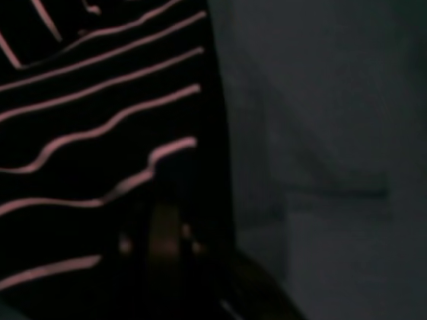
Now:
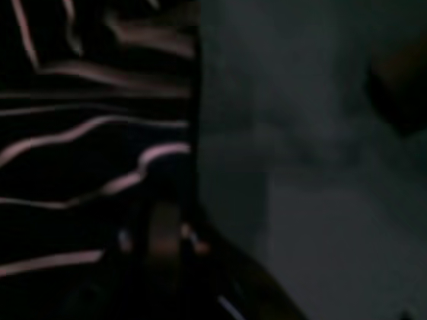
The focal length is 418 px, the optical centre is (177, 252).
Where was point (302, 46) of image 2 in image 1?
[354, 116]
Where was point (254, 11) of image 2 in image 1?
[294, 81]
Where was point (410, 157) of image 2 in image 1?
out of view
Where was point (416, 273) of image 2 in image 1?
out of view
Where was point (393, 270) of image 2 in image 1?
out of view
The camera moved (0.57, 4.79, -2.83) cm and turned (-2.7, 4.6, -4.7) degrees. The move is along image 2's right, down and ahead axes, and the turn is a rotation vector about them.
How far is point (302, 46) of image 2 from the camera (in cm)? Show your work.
Match in image 1: (354, 116)
Lens distortion: small
With the camera's turn undone = (354, 116) rotated by (2.7, -4.6, 4.7) degrees = (329, 112)
Parallax in y = 112 - 46 = 66 px
Pixels from centre = 112 - 252 = -140 px
Depth = (focal length * move down - pixels from centre * move ahead) / parallax = (418 * 4.79 - (-140) * (-2.83)) / 66 = (2002.22 - 396.2) / 66 = 1606.02 / 66 = 24.3 cm
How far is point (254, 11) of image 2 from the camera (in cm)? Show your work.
Match in image 1: (294, 81)
Lens distortion: small
With the camera's turn undone = (294, 81) rotated by (2.7, -4.6, 4.7) degrees = (275, 70)
Parallax in y = 70 - 11 = 59 px
Pixels from centre = 70 - 252 = -182 px
Depth = (focal length * move down - pixels from centre * move ahead) / parallax = (418 * 4.79 - (-182) * (-2.83)) / 59 = (2002.22 - 515.06) / 59 = 1487.16 / 59 = 25.2 cm
